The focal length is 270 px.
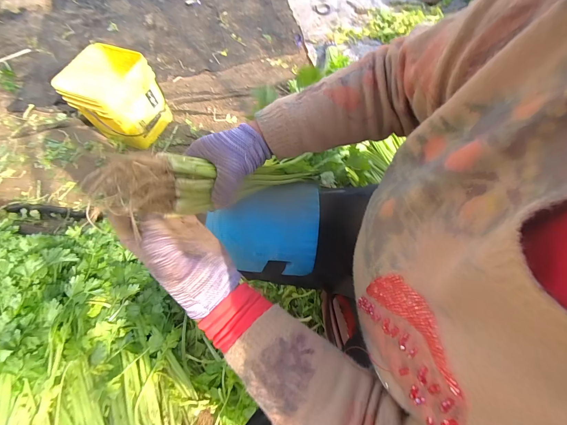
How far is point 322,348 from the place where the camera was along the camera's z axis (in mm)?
283

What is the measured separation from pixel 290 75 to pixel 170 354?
1.222 metres

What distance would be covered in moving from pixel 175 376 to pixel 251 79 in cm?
121.0

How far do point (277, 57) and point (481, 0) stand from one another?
4.278 feet

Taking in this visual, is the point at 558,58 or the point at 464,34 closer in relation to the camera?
the point at 558,58

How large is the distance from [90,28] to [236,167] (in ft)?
6.048

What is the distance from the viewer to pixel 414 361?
0.200 meters

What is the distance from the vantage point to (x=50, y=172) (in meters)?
1.038

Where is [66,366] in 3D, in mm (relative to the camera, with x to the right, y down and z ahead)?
(-430, 305, 539)

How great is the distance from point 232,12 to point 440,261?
1827 mm

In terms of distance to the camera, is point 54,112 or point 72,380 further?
point 54,112

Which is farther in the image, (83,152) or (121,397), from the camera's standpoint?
(83,152)

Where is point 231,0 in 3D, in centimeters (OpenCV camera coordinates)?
(-30.7, -125.4, 161.0)

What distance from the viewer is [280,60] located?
1346 mm

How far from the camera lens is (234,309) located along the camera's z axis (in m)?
0.273

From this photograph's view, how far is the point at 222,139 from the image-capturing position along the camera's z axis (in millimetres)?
343

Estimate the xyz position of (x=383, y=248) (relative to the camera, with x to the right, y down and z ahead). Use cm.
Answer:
(9.9, 3.6, 27.0)

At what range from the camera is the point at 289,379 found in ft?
0.827

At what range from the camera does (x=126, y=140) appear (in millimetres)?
1050

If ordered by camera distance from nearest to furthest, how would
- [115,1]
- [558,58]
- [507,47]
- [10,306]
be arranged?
[558,58], [507,47], [10,306], [115,1]

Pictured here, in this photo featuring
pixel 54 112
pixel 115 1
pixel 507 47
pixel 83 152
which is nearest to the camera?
pixel 507 47

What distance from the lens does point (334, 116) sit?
1.127ft

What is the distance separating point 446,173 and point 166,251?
0.245 m
